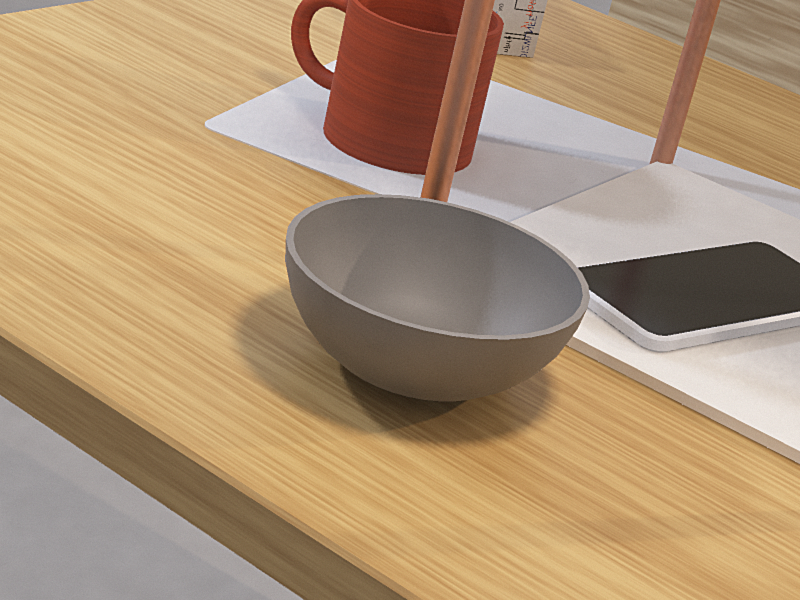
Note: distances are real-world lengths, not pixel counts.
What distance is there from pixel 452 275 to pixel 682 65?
26.4cm

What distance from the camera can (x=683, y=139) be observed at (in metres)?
1.052

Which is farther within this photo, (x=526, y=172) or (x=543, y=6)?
(x=543, y=6)

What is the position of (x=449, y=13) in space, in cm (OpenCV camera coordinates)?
(2.7, -15.4, 95.5)

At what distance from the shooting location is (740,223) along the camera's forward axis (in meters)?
0.934

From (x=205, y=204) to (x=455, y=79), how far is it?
0.464 ft

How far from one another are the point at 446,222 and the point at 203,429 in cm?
16.7

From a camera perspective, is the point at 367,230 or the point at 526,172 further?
the point at 526,172

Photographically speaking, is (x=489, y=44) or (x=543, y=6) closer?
(x=489, y=44)

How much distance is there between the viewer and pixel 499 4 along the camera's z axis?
1.106m

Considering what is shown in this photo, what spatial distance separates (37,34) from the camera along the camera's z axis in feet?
3.244

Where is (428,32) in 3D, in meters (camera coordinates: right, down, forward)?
(0.014, -0.133, 0.883)

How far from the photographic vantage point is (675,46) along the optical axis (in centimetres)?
121.8

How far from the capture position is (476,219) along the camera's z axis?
30.21 inches

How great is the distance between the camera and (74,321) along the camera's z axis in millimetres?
711

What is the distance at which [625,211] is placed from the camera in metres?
0.916

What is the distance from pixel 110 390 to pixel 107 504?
153.5cm
